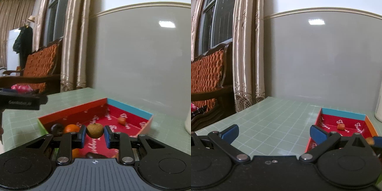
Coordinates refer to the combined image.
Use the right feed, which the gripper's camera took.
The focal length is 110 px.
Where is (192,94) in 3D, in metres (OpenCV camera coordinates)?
(-0.476, -0.010, 0.411)

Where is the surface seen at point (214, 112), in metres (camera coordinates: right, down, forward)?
(-0.478, 0.109, 0.613)

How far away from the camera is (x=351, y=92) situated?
504mm

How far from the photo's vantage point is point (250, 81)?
0.605 meters

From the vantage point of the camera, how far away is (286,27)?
0.572 metres

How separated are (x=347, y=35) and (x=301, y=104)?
44.9cm

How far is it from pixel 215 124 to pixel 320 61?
0.555m

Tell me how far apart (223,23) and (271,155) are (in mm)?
1464

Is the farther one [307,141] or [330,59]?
[330,59]

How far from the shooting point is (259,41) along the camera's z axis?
56.6cm

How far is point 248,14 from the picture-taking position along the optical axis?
0.499 metres

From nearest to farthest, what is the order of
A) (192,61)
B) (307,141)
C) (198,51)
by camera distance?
(307,141) < (192,61) < (198,51)

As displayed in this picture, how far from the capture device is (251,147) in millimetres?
233

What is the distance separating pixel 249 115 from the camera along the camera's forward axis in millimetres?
402

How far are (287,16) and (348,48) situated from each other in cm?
40.5

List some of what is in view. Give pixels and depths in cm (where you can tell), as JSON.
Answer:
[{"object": "red box", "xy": [342, 114], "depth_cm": 32.1}, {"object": "green table", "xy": [270, 117], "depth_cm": 39.7}, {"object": "longan", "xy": [370, 140]}, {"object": "wooden sofa", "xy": [197, 91]}]

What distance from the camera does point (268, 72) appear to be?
68.9 cm

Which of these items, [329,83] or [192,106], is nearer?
[329,83]
